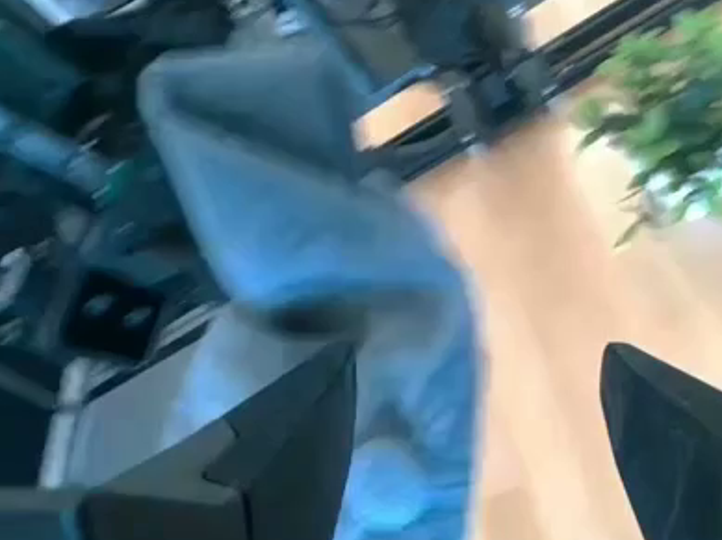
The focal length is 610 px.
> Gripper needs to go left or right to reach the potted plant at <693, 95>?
right
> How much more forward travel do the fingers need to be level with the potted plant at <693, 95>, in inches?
14.5 in
